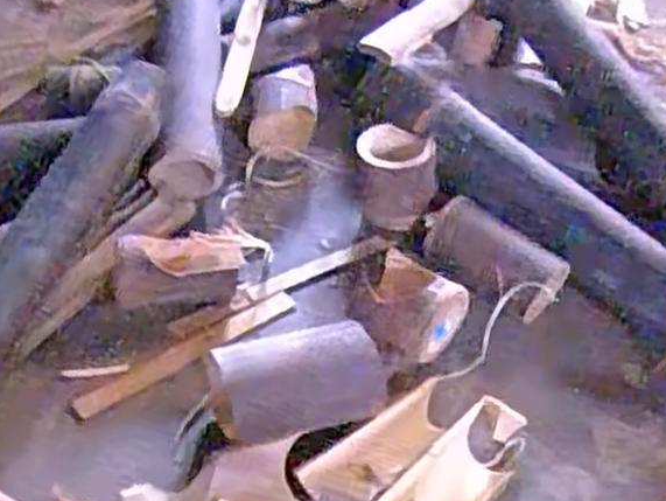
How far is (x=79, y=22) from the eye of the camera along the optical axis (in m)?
1.226

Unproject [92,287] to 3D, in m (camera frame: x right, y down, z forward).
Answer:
(-0.220, 0.034, 0.838)

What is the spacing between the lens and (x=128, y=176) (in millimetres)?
891

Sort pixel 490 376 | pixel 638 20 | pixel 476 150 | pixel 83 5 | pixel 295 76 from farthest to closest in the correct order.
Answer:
pixel 638 20 → pixel 83 5 → pixel 295 76 → pixel 476 150 → pixel 490 376

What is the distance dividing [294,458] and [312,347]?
0.296 ft

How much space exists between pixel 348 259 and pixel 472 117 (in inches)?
8.14

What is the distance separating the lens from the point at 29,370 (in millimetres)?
784

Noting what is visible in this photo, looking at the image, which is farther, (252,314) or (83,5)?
(83,5)

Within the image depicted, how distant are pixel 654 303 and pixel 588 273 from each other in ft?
0.210

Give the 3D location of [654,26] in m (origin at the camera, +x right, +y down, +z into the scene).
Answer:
(0.459, -0.319, 1.320)

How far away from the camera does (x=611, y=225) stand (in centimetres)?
89.3

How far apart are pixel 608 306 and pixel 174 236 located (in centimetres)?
41.5

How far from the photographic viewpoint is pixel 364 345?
29.55 inches

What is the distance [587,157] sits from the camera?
989 mm

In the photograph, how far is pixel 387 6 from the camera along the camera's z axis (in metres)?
1.121

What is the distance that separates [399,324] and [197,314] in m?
0.183

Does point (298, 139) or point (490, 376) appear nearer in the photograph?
point (490, 376)

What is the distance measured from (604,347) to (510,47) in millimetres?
402

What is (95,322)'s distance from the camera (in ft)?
2.696

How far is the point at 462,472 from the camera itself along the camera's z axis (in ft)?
2.448

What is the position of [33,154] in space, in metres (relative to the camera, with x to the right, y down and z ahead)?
(-0.289, -0.092, 0.878)

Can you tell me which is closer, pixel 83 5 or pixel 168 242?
pixel 168 242

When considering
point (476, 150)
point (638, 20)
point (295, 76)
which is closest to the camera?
point (476, 150)
